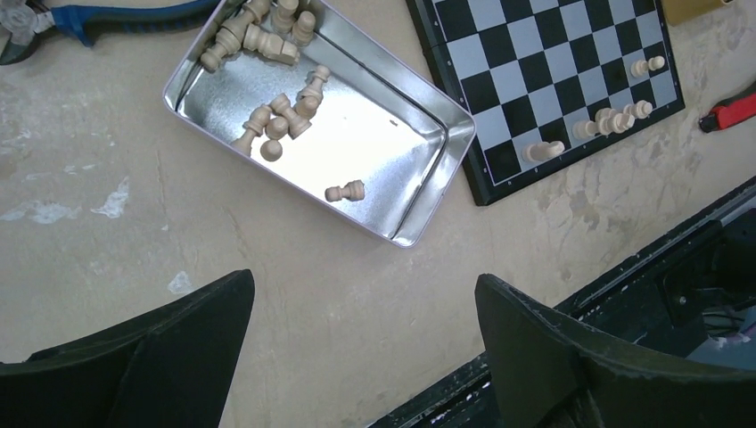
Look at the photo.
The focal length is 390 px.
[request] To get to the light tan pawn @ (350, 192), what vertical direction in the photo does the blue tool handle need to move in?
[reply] down
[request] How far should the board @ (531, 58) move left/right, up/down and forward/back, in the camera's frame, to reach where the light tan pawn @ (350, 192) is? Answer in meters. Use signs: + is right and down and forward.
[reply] (-0.161, +0.125, -0.044)
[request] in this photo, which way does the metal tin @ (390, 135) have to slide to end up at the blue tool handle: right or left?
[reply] left
